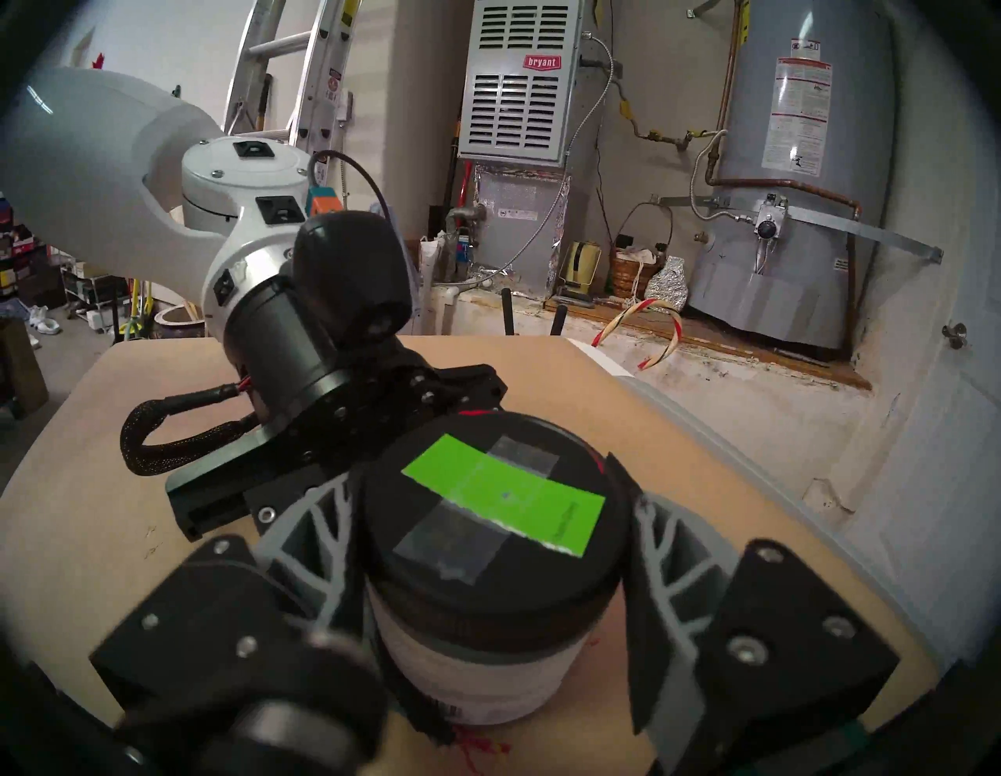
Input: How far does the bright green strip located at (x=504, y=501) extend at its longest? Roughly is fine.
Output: 5 cm end to end.
